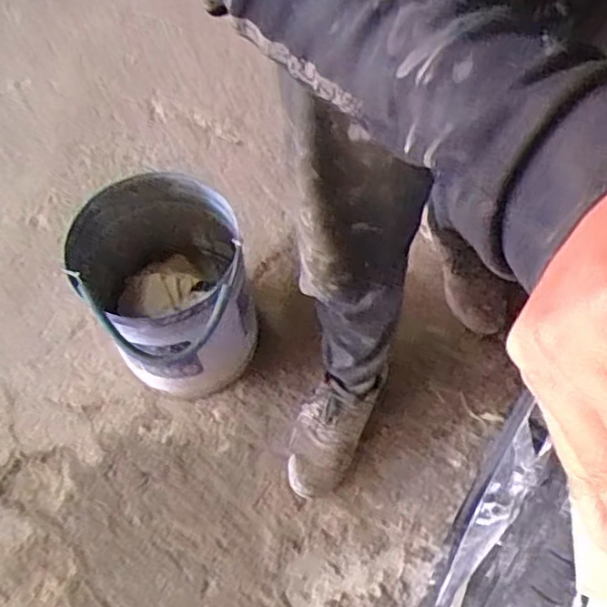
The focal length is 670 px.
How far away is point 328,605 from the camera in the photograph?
111.0cm

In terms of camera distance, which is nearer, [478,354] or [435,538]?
[435,538]

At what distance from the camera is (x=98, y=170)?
1591 mm

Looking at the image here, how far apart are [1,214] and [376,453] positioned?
99.5cm

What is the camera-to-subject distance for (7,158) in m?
1.62

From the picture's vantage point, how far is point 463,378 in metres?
1.28

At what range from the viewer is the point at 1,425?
1.29 m

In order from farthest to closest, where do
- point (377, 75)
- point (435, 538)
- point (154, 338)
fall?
point (435, 538) → point (154, 338) → point (377, 75)

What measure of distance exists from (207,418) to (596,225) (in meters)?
1.12

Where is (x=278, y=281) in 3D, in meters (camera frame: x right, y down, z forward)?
(-0.054, -0.046, 1.418)

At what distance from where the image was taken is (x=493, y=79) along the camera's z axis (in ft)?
0.87

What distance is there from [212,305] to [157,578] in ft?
1.64

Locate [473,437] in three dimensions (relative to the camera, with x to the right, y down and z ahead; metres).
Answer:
(0.315, 0.247, 1.237)

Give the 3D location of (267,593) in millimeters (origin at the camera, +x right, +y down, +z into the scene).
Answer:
(-61, 486, 1126)

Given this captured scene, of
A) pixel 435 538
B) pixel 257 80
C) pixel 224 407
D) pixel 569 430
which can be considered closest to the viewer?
pixel 569 430

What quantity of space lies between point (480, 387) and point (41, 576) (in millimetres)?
854

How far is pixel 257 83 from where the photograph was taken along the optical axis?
172.3 centimetres

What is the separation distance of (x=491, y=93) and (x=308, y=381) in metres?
1.08

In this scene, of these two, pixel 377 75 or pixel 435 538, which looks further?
pixel 435 538

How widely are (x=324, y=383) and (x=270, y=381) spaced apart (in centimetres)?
16.9

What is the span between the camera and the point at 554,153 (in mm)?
242

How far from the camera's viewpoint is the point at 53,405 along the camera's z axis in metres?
1.30

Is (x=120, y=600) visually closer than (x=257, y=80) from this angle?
Yes
